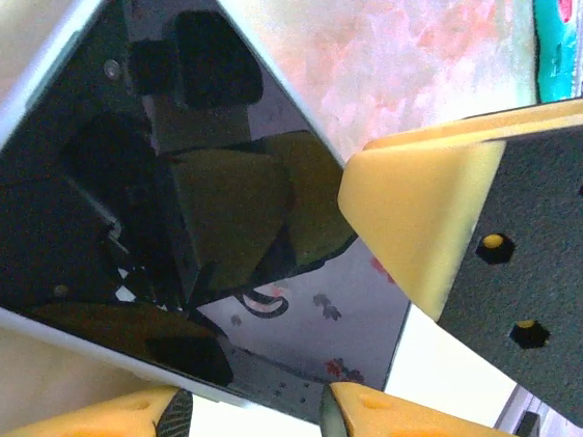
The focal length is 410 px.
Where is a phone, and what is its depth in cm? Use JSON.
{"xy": [141, 218], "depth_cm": 7.9}
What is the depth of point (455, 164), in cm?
7.1
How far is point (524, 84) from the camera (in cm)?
28.4
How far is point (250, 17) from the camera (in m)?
0.104
